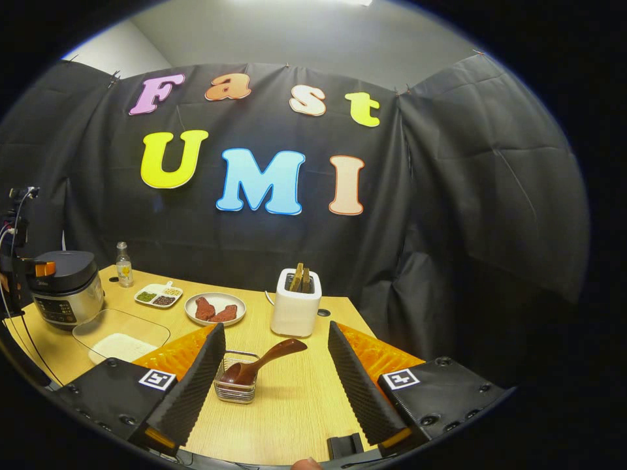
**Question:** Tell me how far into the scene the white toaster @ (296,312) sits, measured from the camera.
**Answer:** That's 50.5 centimeters.

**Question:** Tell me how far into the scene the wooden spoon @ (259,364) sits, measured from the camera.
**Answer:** That's 24.1 centimeters.

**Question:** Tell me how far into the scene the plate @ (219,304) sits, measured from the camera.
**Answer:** That's 62.1 centimeters.

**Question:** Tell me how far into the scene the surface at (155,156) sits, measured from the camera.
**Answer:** That's 66.1 centimeters.

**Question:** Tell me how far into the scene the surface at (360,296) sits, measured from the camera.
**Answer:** That's 95.6 centimeters.

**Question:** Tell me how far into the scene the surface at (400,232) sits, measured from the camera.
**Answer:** That's 93.4 centimeters.

